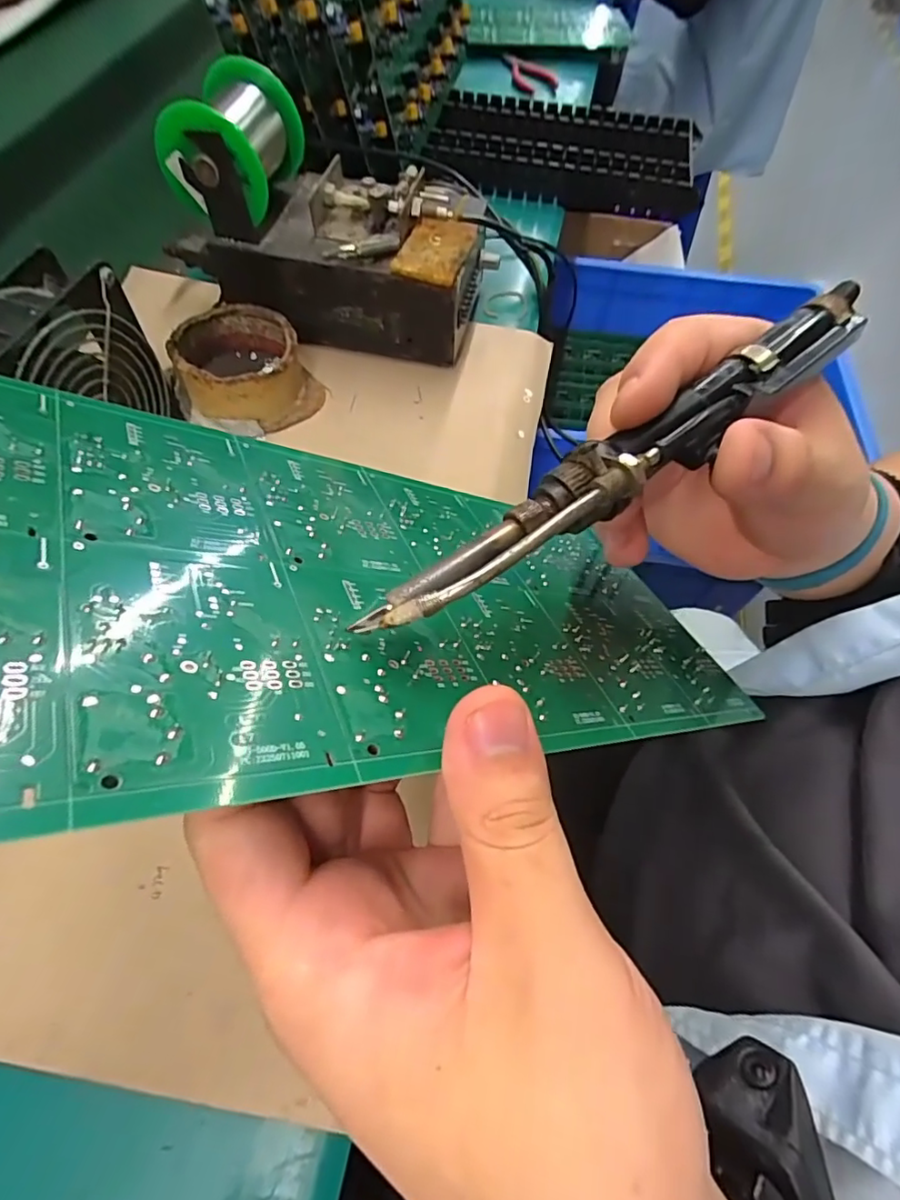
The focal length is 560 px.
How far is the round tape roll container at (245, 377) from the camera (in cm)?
40.3
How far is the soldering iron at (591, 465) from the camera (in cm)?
16.1
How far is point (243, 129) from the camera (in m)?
0.347
